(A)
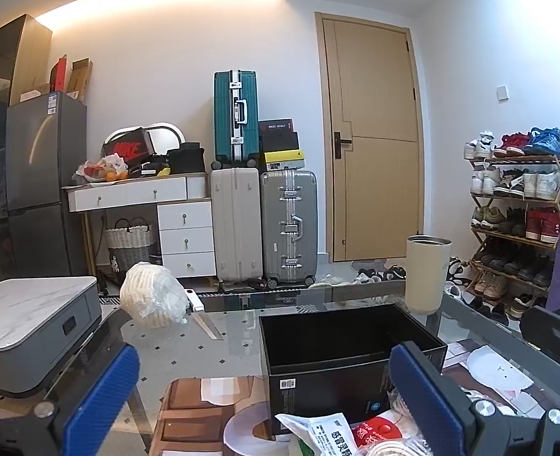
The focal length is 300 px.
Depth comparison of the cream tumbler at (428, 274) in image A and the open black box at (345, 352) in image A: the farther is the cream tumbler.
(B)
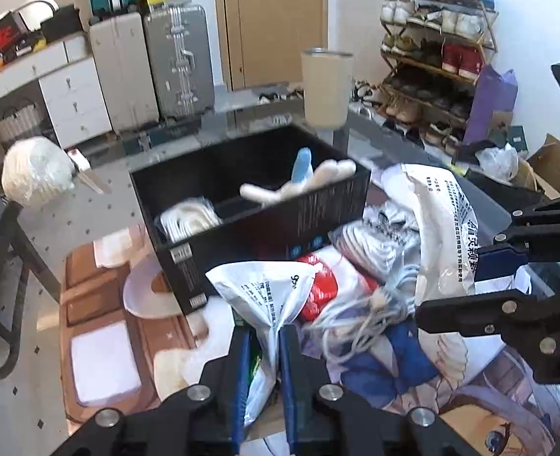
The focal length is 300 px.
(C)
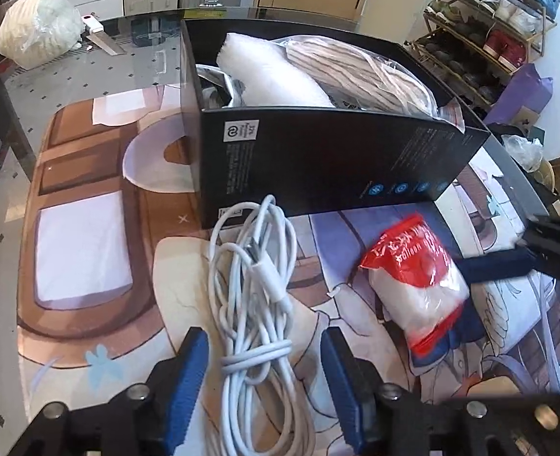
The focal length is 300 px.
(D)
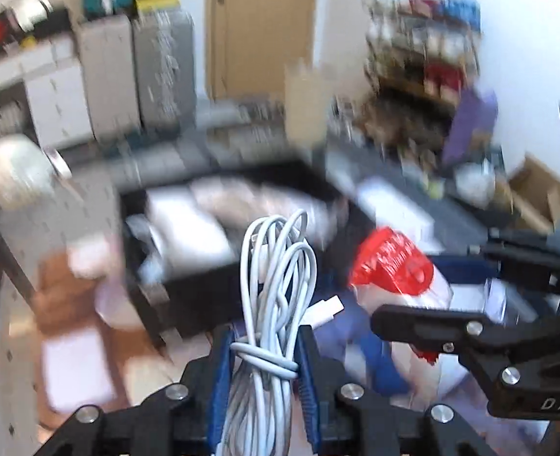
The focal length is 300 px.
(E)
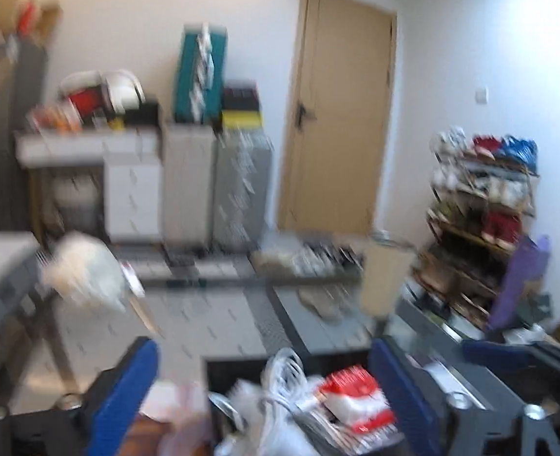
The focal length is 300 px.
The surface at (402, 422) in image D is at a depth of 2.5 inches.
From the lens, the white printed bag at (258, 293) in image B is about 4.7 inches away.
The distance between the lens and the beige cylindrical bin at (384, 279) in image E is 17.8 inches.
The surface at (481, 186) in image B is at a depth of 20.2 inches.
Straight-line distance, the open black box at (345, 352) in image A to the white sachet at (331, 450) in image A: 6.8 inches.
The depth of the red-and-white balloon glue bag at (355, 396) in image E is 7.4 inches.
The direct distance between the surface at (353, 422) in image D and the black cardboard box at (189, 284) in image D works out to 5.5 inches.
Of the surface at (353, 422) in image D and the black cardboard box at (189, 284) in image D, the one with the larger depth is the black cardboard box at (189, 284) in image D.
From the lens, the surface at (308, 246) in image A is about 72.6 inches away.
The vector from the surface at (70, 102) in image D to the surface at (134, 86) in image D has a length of 14.9 inches.
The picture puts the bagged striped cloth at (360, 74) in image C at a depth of 5.8 inches.
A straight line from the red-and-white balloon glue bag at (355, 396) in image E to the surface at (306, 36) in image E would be 93.6 inches long.
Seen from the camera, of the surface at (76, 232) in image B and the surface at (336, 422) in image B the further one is the surface at (76, 232) in image B.
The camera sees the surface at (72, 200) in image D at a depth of 36.8 inches.
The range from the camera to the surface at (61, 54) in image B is 41.6 inches.
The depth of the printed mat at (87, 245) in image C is 5.2 inches.
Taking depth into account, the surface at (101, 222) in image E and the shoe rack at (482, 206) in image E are 83.8 inches apart.
